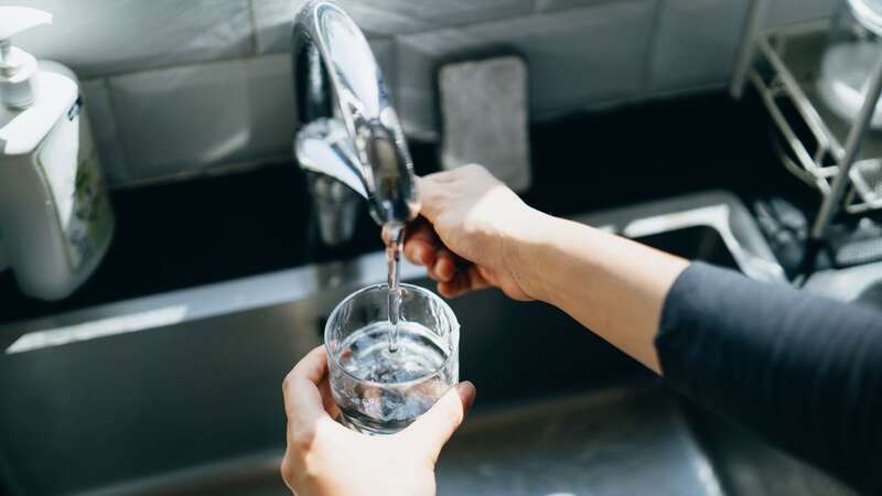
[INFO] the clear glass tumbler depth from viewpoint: 85.1 cm
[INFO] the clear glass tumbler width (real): 7.7 cm
